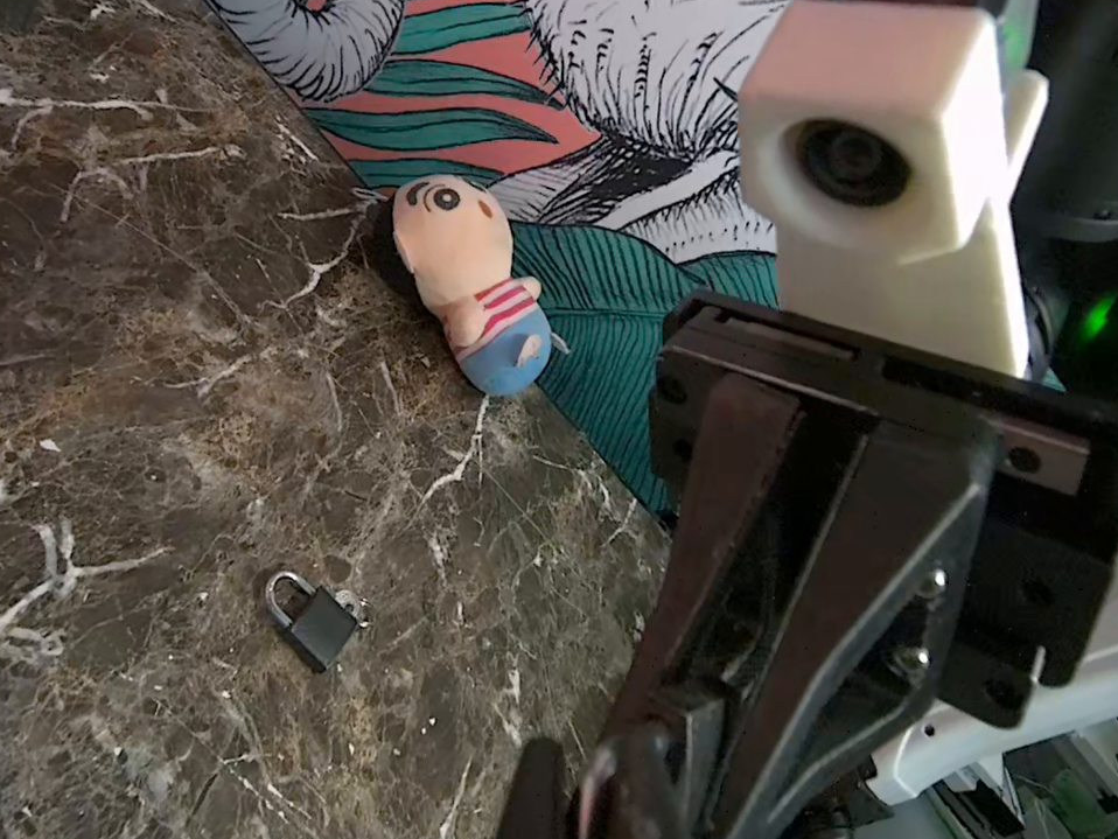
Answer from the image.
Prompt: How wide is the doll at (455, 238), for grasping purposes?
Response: 72 millimeters.

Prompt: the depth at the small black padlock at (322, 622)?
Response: 409 millimeters.

